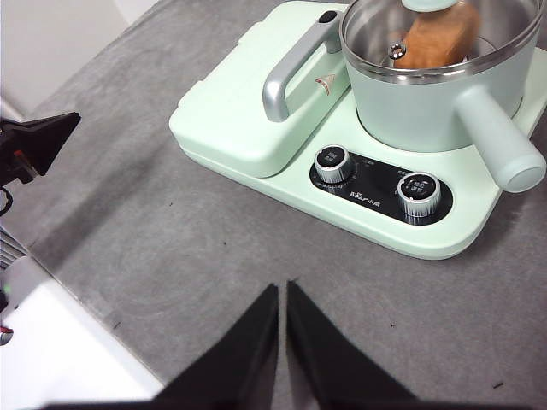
In this image, the depth of the steamer at (427, 107) is roughly 12.2 in.
Of the spot at pixel (480, 58) and the spot at pixel (225, 198), the camera is farther from the spot at pixel (225, 198).
The estimated depth of the spot at pixel (375, 58) from the camera is 13.7 in.
Relative to the camera, the spot at pixel (148, 59) is deeper than the orange-brown potato at (438, 38) by 17.2 in.
Measured from the camera, the closer of the spot at pixel (318, 115) and the spot at pixel (451, 158) is the spot at pixel (451, 158).
The scene depth at the spot at pixel (535, 283) is 12.4 in.
The distance of the orange-brown potato at (438, 38) from the spot at pixel (535, 283) is about 8.5 in.
